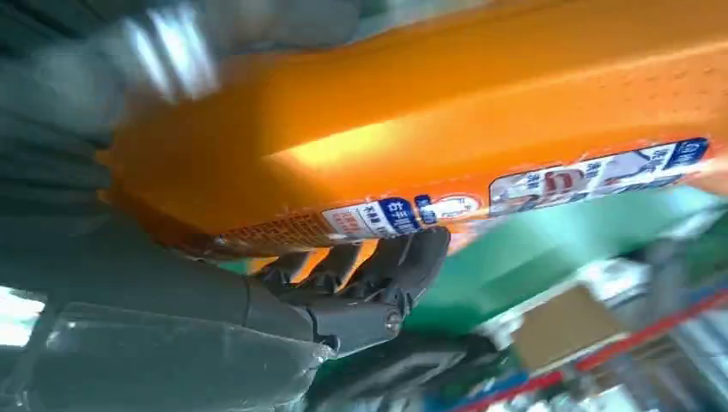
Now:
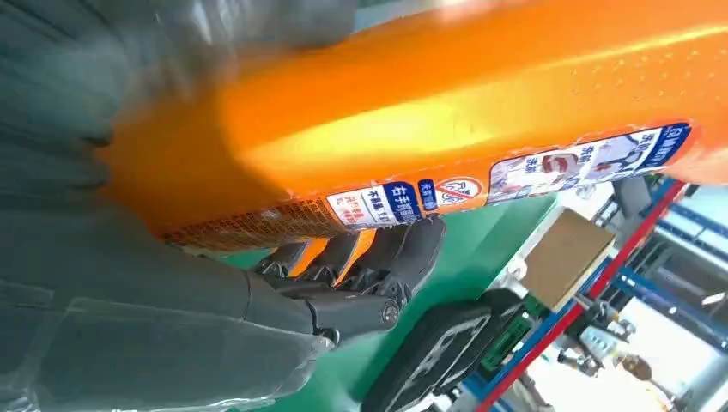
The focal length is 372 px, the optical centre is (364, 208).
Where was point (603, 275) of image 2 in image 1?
[600, 354]
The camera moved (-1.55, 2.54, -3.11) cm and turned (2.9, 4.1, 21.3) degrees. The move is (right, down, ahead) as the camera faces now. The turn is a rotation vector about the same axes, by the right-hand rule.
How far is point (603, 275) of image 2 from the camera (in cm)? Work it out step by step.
Match in image 1: (600, 354)
Lens distortion: small
Corrected for the turn = (600, 354) rotated by (-2.9, -4.1, -21.3) degrees = (606, 280)
Shift in y = 280 - 275 = 5 px, too small to triangulate
Depth ≈ 218.6 cm
